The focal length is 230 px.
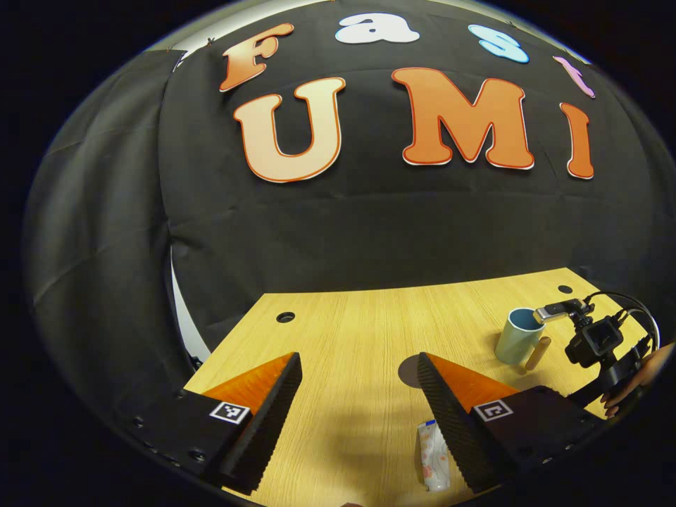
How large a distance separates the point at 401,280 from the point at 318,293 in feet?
0.739

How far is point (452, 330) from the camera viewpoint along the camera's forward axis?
0.371 metres

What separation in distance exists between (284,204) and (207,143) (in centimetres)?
34.7

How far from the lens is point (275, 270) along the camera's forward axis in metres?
0.608

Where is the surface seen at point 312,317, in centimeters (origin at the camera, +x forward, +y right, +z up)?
(49.9, -6.1, -16.8)

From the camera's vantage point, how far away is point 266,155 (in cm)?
50.3

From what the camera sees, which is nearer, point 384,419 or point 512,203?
point 384,419

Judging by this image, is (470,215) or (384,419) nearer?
(384,419)

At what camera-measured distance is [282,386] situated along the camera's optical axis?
0.096 meters

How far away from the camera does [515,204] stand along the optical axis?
435 millimetres

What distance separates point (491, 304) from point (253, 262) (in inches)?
24.82

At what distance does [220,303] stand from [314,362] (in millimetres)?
485

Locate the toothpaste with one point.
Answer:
[433, 456]

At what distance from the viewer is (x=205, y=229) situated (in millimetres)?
594

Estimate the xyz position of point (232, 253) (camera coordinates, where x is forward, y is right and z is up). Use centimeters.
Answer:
(60.8, -30.8, 0.2)

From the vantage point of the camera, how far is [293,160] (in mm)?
500

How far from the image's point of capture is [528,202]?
0.423 metres
